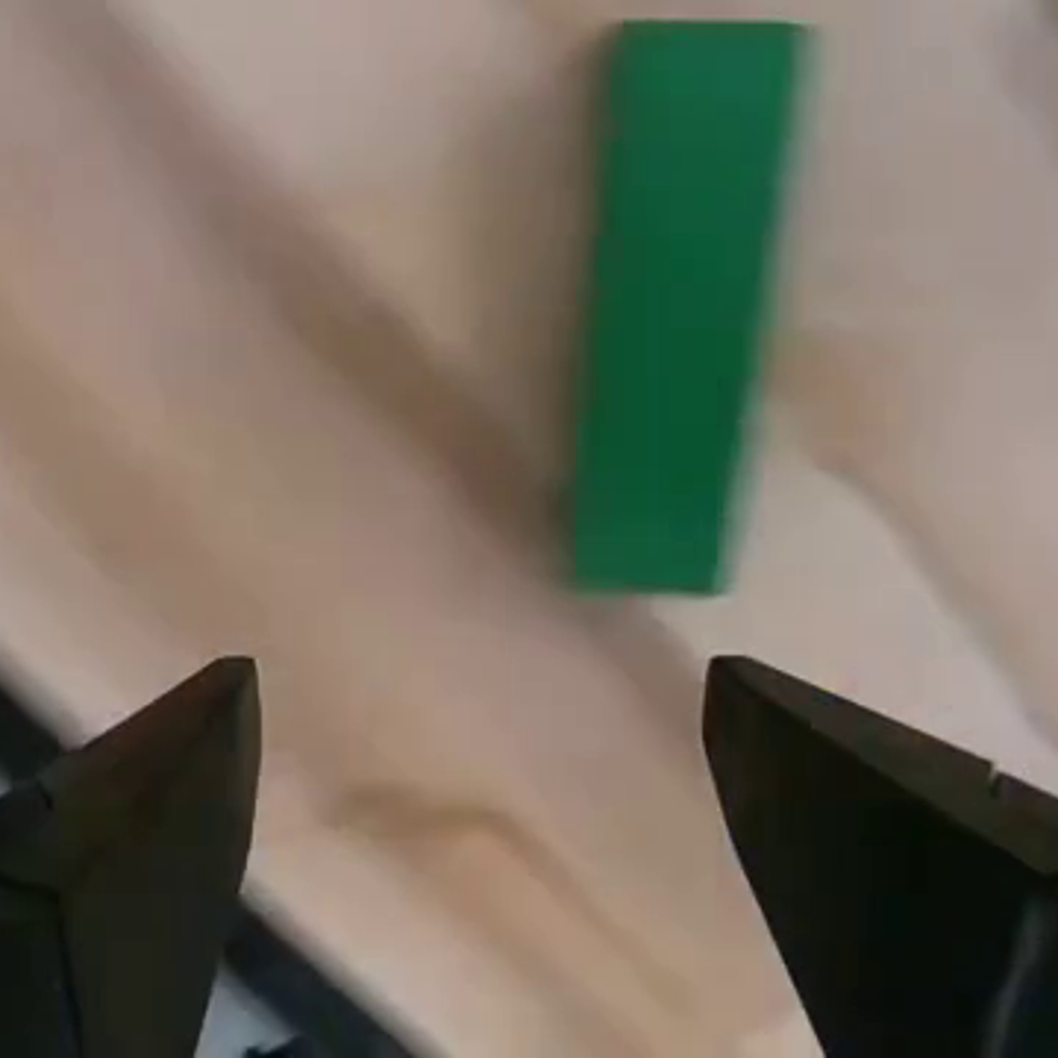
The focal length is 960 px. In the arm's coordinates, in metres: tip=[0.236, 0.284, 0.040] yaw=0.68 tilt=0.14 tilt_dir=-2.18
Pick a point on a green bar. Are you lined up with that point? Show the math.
Green bar: pixel (683, 295)
Spot straight below the gripper: (511, 523)
Gap right in the image ≈ 0.022 m
Gap up in the image ≈ 0.037 m
Image right, in the arm's axes = (cos(yaw), sin(yaw)) = (cos(0.68), sin(0.68)) = (0.778, 0.629)
Image up, in the arm's axes = (-sin(yaw), cos(yaw)) = (-0.629, 0.778)
Move = gap right * image right + gap up * image up = 0.022 * (0.778, 0.629) + 0.037 * (-0.629, 0.778) = (-0.006, 0.043) m
New position = tip + move = (0.236, 0.284) + (-0.006, 0.043) = (0.230, 0.327) m
Distance to move = sqrt((-0.006)^2 + 0.043^2) = 0.043 m
Lined up (within 0.02 m)? 0.043 >= 0.02, so no
